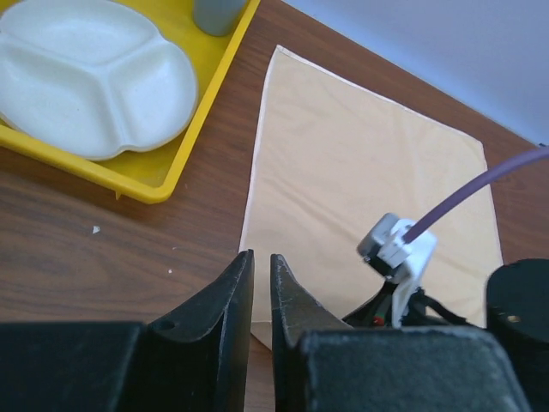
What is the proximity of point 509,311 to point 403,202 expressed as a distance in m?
0.385

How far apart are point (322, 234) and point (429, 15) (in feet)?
1.550

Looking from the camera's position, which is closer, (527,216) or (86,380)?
(86,380)

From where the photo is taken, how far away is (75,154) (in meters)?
0.308

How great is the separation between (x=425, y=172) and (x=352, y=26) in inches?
12.59

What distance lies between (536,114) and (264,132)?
69.6 centimetres

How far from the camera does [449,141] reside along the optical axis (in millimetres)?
658

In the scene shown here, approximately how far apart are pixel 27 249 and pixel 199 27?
36.8cm

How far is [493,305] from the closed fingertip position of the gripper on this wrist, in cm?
13.2

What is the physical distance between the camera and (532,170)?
2.492ft

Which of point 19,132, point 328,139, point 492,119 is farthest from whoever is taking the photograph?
point 492,119

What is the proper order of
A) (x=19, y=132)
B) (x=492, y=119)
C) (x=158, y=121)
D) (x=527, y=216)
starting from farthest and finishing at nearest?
(x=492, y=119) → (x=527, y=216) → (x=158, y=121) → (x=19, y=132)

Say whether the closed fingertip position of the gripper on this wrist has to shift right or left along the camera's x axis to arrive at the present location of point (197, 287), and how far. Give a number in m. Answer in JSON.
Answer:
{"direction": "left", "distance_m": 0.083}

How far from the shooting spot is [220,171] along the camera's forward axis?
42.8 cm

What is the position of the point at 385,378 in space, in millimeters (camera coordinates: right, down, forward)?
(10, 16, 30)

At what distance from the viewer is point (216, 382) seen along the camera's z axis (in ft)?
0.213

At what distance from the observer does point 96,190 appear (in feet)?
1.177

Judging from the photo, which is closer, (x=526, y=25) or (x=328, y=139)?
(x=328, y=139)

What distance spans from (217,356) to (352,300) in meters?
0.406

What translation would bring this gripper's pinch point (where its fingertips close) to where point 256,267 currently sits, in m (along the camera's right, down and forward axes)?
(-0.021, 0.046, 0.257)

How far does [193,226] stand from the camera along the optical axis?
1.279 feet

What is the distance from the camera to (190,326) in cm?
7.4

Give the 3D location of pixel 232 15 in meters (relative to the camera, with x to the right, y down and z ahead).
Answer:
(-0.066, -0.270, 0.465)

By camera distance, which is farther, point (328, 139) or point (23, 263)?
point (328, 139)

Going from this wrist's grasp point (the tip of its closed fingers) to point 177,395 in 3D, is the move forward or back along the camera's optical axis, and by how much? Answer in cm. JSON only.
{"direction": "back", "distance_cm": 9.8}

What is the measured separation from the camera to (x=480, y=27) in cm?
61.4

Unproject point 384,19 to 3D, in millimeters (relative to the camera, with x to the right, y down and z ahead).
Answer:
(199, -360, 629)
